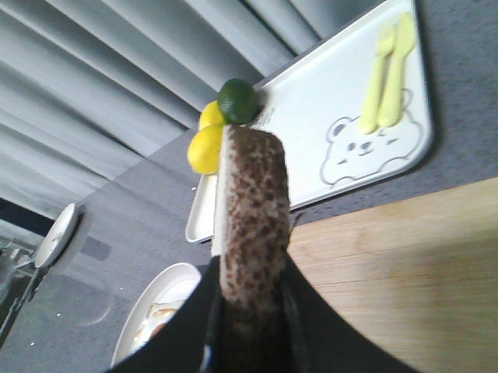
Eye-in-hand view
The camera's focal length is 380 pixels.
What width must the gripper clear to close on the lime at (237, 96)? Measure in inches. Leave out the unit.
2.5
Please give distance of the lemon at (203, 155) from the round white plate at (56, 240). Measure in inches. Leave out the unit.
34.7
